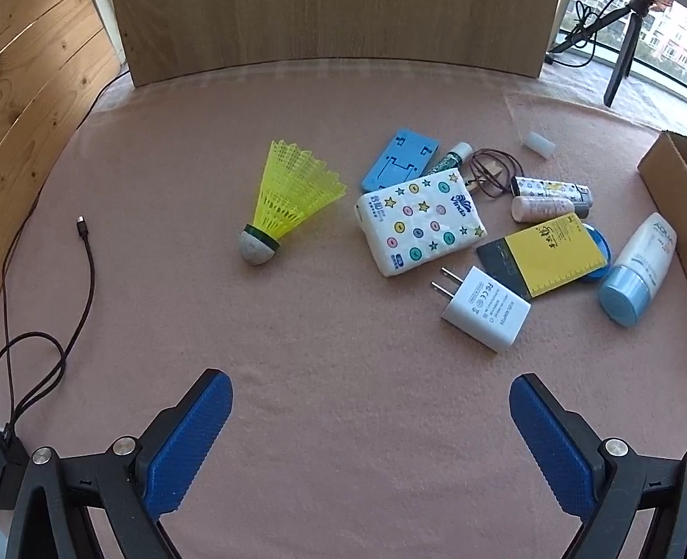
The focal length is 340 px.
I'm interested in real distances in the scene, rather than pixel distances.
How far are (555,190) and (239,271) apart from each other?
263 mm

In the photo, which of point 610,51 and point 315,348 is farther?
point 610,51

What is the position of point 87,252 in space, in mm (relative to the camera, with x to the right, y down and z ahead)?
(-235, -23, 249)

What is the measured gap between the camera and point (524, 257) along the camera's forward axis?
0.223 meters

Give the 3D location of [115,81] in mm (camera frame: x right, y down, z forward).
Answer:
(-371, -308, 387)

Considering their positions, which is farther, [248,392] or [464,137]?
[464,137]

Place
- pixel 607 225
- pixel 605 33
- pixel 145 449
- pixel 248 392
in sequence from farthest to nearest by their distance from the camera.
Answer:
pixel 605 33 → pixel 607 225 → pixel 248 392 → pixel 145 449

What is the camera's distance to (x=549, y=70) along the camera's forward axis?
0.353 m

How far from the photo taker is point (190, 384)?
204 millimetres

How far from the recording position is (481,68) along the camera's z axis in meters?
0.346

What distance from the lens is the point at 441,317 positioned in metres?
0.216

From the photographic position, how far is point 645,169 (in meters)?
0.255

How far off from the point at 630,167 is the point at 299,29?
1.366 ft

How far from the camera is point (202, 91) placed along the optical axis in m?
0.339

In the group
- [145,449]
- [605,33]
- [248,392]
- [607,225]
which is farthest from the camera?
[605,33]

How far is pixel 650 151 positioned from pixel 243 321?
431 mm

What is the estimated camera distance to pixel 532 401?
0.280 feet

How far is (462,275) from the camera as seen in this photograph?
0.228 metres

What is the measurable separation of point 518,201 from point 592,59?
46.4 centimetres

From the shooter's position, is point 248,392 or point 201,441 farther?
point 248,392

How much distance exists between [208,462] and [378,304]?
0.153 metres

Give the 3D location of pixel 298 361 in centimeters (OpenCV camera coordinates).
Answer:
(-2.9, 5.1, 20.9)

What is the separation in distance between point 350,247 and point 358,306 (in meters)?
0.044
